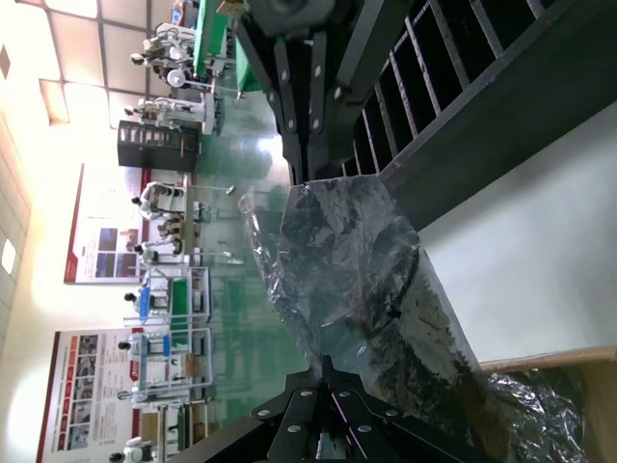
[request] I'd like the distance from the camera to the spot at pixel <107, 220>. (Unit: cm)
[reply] 726.2 cm.
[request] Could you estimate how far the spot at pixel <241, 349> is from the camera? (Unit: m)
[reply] 4.690 m.
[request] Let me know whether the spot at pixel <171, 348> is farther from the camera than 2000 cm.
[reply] Nope.
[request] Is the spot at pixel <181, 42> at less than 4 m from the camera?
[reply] Nope.
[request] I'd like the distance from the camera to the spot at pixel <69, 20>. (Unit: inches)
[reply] 236.5 in.
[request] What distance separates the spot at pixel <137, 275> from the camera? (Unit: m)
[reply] 7.072 m.
